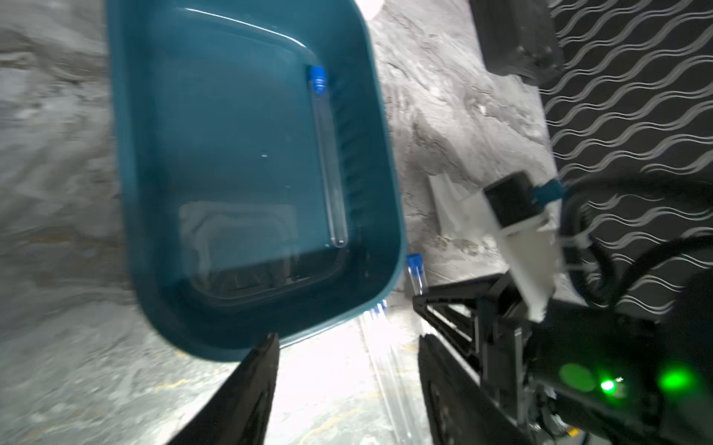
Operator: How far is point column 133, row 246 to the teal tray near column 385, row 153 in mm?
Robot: 164
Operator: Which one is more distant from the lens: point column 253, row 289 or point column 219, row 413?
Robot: point column 253, row 289
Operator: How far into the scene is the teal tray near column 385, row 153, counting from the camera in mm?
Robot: 202
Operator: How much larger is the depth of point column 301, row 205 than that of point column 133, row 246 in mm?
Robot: 113
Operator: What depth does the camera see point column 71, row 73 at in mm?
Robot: 152
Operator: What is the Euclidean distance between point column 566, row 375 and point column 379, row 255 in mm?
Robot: 141
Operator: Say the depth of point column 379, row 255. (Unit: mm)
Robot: 209
